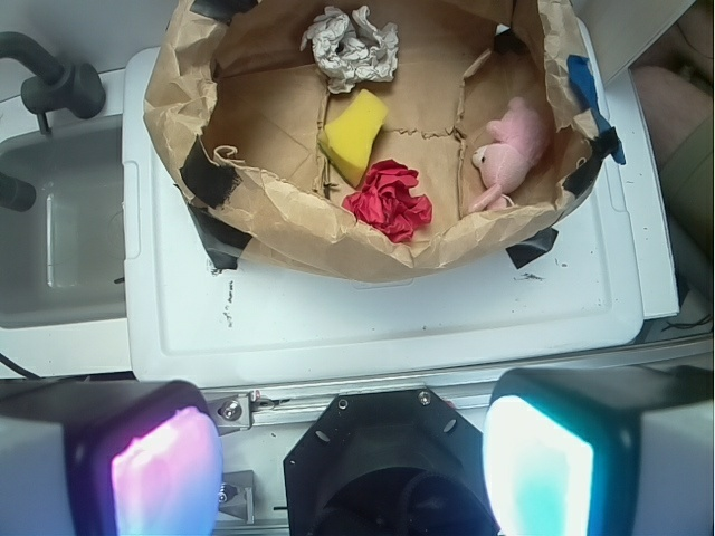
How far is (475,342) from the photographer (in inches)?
11.27

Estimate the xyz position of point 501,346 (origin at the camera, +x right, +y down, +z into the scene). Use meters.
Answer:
(0.126, 0.058, 0.286)

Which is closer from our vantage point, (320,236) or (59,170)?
(320,236)

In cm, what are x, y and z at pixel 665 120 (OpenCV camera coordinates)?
(42.6, -20.1, 43.5)

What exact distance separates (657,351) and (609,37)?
26.0cm

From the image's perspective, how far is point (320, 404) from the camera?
282mm

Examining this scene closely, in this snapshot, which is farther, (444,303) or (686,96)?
(686,96)

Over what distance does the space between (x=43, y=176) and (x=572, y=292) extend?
0.47 meters

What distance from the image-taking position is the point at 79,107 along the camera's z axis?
0.31 m

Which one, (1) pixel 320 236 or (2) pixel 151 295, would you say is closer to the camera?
(1) pixel 320 236

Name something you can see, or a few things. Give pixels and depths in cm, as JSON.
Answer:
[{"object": "sponge", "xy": [354, 134], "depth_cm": 26.4}, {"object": "red cloth ball", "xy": [390, 200], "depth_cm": 24.5}, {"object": "white tray", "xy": [380, 318], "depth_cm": 28.9}, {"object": "grey sink", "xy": [62, 239], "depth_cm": 31.5}]

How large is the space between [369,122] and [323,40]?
6.7 cm

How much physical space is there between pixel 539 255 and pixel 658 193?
13.1 cm

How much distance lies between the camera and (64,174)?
0.32 metres

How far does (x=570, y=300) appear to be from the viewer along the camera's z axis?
28.8 centimetres

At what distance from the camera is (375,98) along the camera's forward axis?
269mm

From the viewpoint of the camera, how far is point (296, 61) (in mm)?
301

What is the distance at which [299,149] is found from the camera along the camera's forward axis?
0.969 feet
